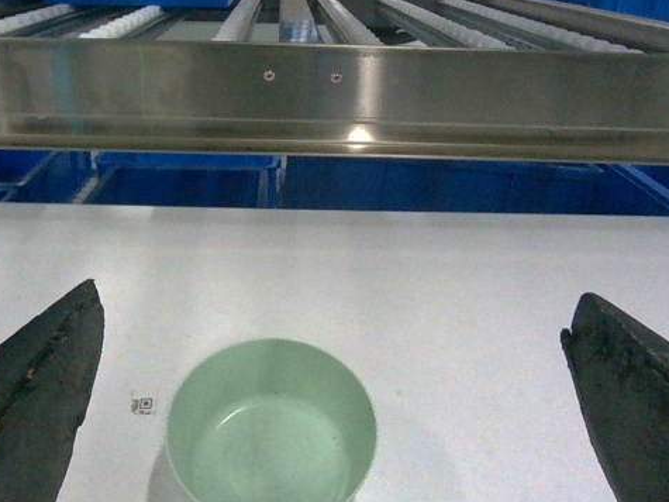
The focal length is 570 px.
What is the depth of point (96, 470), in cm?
33.4
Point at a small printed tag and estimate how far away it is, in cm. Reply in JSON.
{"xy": [144, 403], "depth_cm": 37.5}
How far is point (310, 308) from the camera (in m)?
0.46
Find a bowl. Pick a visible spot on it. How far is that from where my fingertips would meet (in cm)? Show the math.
Where the fingertips would meet: at (334, 305), depth ≈ 10.1 cm
Bowl: at (271, 425), depth ≈ 36.2 cm
Ahead = object depth - fingertip depth = 36.2 - 10.1 = 26.1 cm
Right of the fingertips ≈ -1.8 cm
Down from the fingertips ≈ 13.6 cm
Distance = √(ahead² + right² + down²) = √(26.1² + (-1.8)² + 13.6²) = 29.5 cm
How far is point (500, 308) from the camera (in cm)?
47.0
